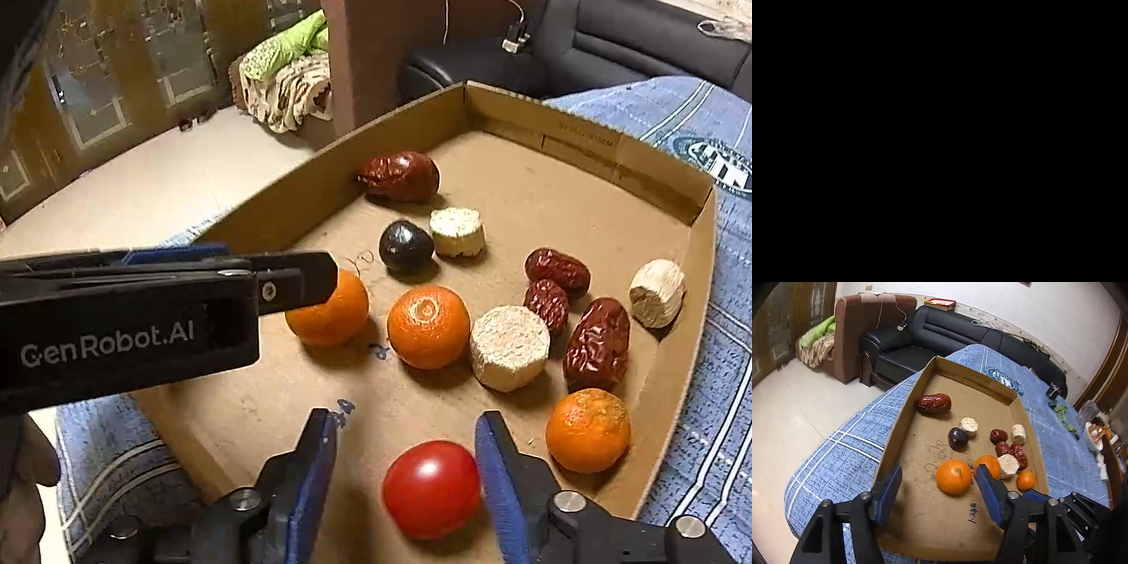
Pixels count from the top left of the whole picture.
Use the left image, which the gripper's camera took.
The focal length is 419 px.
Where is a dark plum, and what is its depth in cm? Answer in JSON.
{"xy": [406, 246], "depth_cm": 19.5}
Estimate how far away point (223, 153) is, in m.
2.100
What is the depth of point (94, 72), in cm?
195.0
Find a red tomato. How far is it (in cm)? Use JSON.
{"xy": [431, 489], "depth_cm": 11.1}
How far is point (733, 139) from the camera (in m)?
0.349
